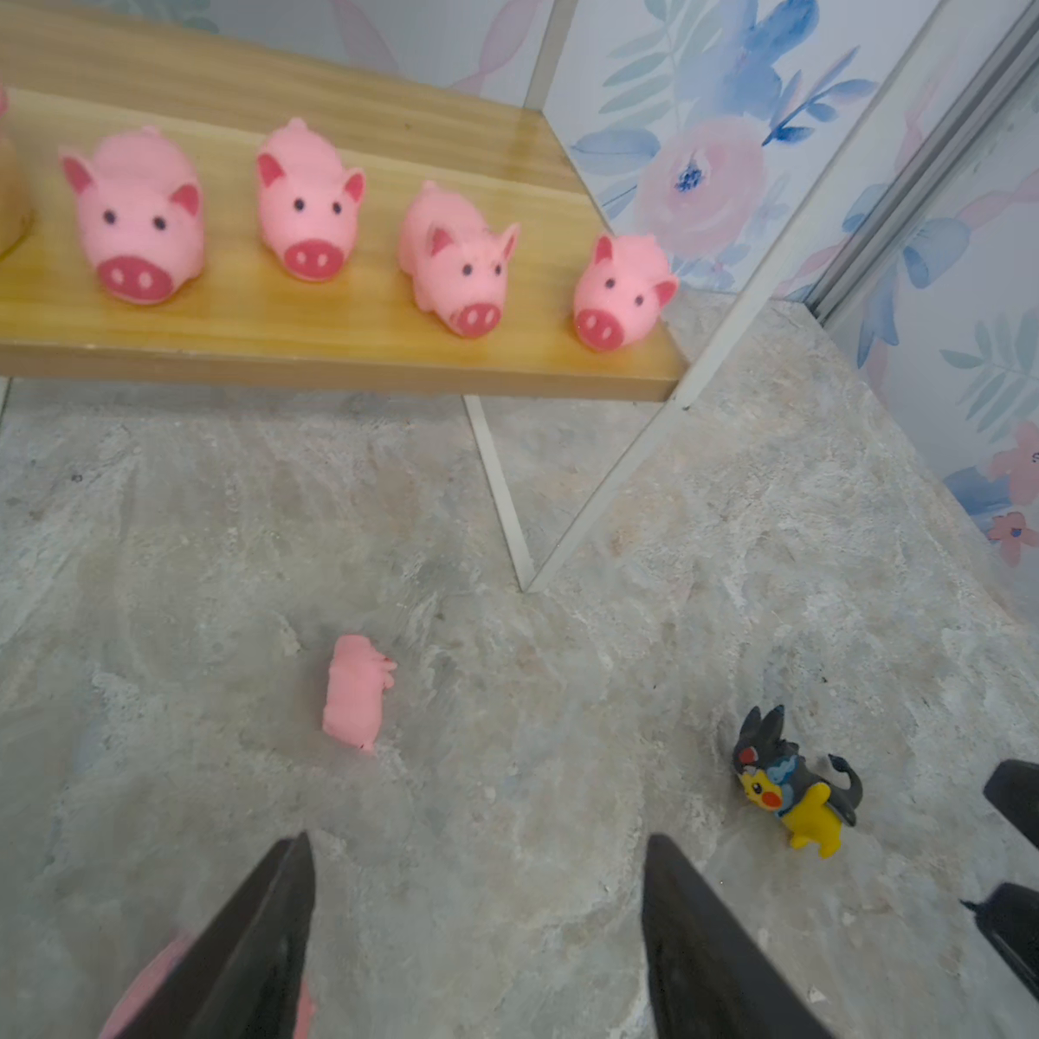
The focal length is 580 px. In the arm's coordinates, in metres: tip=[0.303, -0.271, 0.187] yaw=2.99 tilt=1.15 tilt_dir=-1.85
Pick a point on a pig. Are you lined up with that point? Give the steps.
Pig: pixel (358, 692)
Going straight down, the gripper lands at: (351, 947)
Gap right in the image ~ -0.012 m
Gap up in the image ~ 0.086 m
Image right, in the arm's axes = (cos(yaw), sin(yaw)) = (cos(2.99), sin(2.99)) = (-0.989, 0.151)
Image up, in the arm's axes = (-sin(yaw), cos(yaw)) = (-0.151, -0.989)
Move = gap right * image right + gap up * image up = -0.012 * (-0.989, 0.151) + 0.086 * (-0.151, -0.989) = (-0.001, -0.087) m
Goal = tip + move = (0.303, -0.271) + (-0.001, -0.087) = (0.302, -0.358) m
Length of the move = sqrt((-0.001)**2 + (-0.087)**2) = 0.087 m
Lined up (within 0.02 m)? 0.087 >= 0.02, so no
